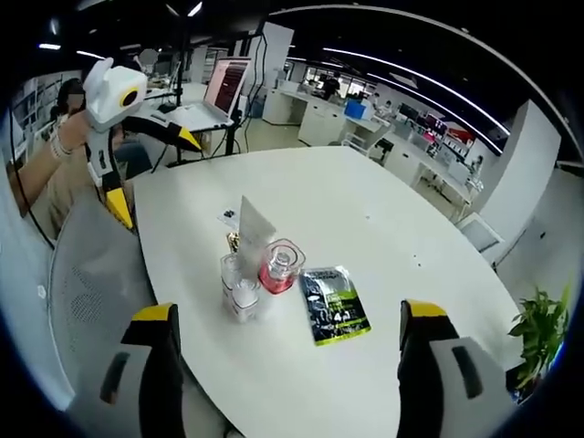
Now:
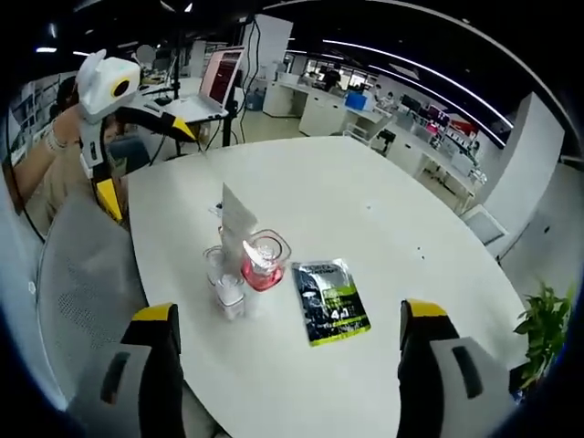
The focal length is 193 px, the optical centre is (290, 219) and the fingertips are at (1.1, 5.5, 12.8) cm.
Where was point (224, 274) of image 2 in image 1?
[242, 278]
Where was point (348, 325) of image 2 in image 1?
[350, 327]
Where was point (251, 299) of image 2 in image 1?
[264, 302]
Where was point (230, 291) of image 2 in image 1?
[246, 294]
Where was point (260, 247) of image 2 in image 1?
[278, 255]
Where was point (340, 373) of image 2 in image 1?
[343, 371]
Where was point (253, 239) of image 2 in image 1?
[271, 247]
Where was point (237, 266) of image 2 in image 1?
[254, 271]
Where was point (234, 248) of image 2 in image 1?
[251, 255]
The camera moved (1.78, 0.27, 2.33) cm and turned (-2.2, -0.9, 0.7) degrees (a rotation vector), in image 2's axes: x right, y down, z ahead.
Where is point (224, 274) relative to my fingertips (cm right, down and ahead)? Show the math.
Same point in image 1: (242, 278)
Lens distortion: too large to triangulate
Depth ≈ 18.9 cm
Right of the camera ≈ -7.0 cm
Down from the camera ≈ 5.8 cm
Offset = (right, down, depth) − fingertips = (-7.0, 5.8, 18.9) − (1.1, 5.5, 12.8) = (-8.1, 0.3, 6.1) cm
Between the fingers? no
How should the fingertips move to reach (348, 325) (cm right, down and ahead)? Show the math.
Same point in image 1: (350, 327)
Lens distortion: too large to triangulate
Depth ≈ 28.3 cm
Right of the camera ≈ 10.0 cm
Down from the camera ≈ 18.3 cm
Offset = (right, down, depth) − fingertips = (10.0, 18.3, 28.3) − (1.1, 5.5, 12.8) = (8.9, 12.8, 15.5) cm
Between the fingers? no
